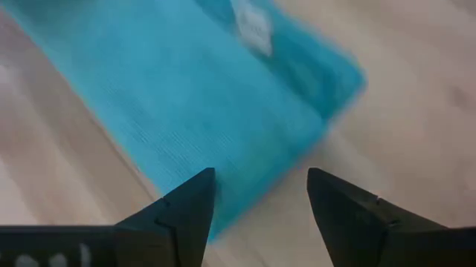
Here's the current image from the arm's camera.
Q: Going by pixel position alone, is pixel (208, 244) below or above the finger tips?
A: In the photo, pixel (208, 244) is below the finger tips.
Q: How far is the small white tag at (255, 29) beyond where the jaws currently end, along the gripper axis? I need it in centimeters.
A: 4.5 cm from the fingertips.
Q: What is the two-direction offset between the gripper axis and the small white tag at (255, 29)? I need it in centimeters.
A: It's 0.2 cm left and 6.4 cm up in the gripper's frame.
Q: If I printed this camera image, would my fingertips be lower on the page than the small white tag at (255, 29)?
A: Yes.
